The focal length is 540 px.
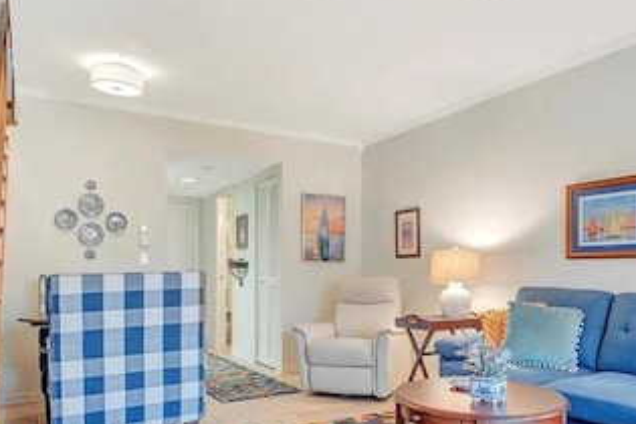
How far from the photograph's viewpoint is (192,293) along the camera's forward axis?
279cm

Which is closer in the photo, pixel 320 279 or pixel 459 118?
pixel 459 118

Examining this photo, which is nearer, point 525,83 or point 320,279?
point 525,83

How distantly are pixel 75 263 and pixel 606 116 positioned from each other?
162 inches

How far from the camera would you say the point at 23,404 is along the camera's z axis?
4.08 meters

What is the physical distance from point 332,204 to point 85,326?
3.47 metres

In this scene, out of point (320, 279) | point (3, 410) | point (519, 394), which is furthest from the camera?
point (320, 279)

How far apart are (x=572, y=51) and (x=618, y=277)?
151cm

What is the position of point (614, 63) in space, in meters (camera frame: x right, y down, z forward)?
(1.89, -0.92, 3.44)

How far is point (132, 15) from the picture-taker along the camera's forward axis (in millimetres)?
3185

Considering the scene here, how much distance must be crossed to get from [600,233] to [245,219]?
417 cm

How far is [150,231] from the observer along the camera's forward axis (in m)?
4.82

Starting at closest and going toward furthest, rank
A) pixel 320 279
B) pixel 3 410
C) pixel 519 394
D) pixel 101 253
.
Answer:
pixel 519 394
pixel 3 410
pixel 101 253
pixel 320 279

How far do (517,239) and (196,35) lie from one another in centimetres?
263

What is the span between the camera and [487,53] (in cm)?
362

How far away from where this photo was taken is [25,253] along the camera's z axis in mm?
4345

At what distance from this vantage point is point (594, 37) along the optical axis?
336 centimetres

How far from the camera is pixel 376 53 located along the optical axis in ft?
11.9

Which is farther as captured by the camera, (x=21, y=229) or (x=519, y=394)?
(x=21, y=229)

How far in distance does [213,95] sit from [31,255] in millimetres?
1919

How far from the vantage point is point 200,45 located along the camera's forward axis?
3.56 metres

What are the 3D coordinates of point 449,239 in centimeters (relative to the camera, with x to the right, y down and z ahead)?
(116, 26, 464)

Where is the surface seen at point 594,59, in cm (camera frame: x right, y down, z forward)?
(182, -98, 356)
